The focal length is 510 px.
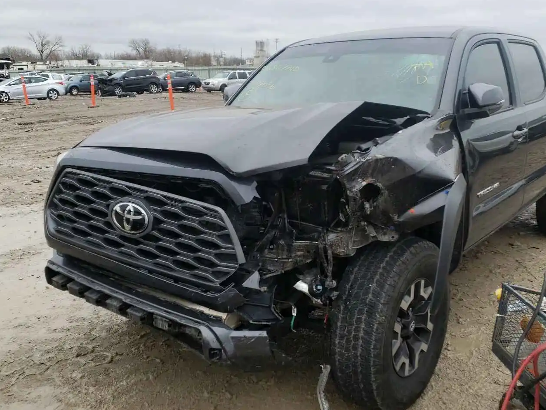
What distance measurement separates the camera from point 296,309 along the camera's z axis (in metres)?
2.41

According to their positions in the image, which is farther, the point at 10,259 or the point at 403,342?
the point at 10,259

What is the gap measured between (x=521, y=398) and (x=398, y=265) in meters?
0.76

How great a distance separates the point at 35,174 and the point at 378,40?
6297 mm

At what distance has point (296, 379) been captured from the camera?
112 inches

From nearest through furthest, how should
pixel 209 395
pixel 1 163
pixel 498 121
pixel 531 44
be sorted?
pixel 209 395 < pixel 498 121 < pixel 531 44 < pixel 1 163

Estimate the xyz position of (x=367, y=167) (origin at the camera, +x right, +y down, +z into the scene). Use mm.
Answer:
(420, -168, 2264)

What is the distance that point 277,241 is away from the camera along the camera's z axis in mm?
2335

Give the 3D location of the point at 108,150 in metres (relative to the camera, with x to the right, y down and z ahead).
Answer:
(-0.83, -0.28, 2.60)

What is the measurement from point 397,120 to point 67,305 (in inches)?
105

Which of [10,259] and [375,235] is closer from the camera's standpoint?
[375,235]

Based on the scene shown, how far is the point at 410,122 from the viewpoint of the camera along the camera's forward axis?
2.83 metres

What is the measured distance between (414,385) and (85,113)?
17289 millimetres

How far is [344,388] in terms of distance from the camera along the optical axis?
7.59 ft

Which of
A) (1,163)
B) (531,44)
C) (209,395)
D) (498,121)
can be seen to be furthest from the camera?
(1,163)

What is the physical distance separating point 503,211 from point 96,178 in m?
2.70

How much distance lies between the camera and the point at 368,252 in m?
2.43

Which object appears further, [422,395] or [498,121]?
[498,121]

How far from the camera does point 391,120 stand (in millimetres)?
2911

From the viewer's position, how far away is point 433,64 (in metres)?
3.20

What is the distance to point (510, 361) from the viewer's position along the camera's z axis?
7.63ft

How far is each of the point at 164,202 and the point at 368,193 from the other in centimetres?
93

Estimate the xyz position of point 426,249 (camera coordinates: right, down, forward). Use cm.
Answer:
(77, 22, 253)
